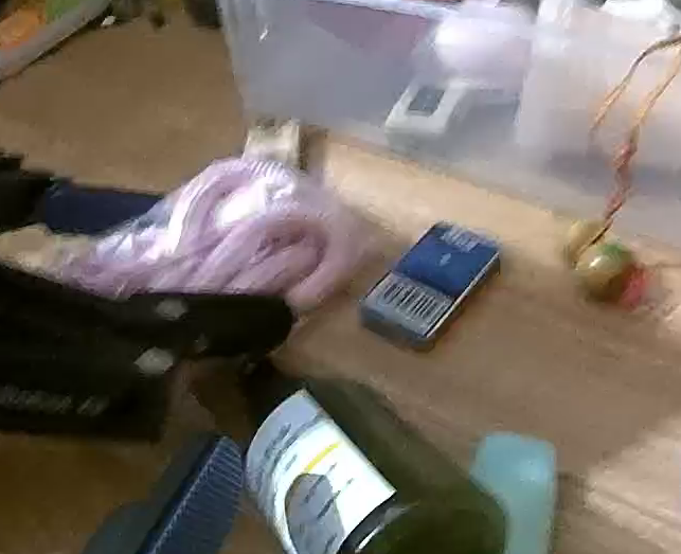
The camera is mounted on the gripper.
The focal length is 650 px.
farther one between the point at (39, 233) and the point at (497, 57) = The point at (39, 233).
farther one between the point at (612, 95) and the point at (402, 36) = The point at (402, 36).
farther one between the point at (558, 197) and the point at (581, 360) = The point at (558, 197).
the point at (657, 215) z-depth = 20.8cm.
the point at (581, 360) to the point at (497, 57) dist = 10.4cm.
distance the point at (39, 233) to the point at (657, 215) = 25.8cm.
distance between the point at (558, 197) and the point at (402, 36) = 8.3cm.
